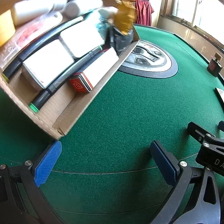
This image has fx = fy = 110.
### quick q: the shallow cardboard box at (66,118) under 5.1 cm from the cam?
no

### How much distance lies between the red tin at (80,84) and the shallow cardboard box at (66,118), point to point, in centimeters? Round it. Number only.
4

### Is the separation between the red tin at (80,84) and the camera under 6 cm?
no

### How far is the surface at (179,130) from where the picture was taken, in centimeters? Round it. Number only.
13

